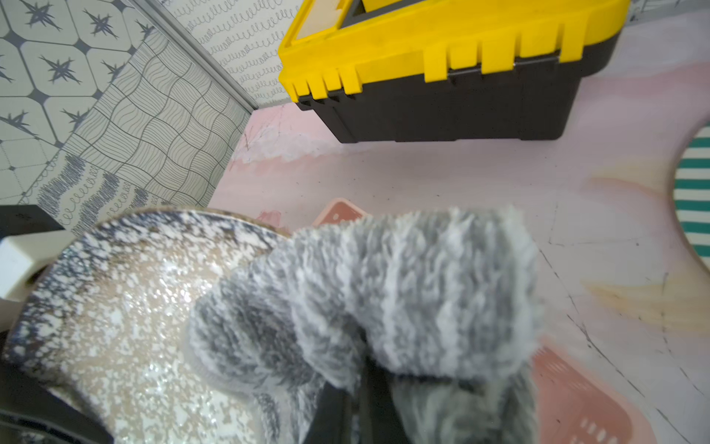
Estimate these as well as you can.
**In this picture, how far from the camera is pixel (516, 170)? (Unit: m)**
0.302 m

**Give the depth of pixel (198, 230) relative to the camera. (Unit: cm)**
11.3 cm

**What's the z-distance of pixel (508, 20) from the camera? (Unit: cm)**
19.4 cm

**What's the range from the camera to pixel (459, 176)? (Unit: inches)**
13.2 in

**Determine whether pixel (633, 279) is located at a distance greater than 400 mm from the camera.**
nope

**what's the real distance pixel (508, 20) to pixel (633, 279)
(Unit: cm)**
23.2 cm

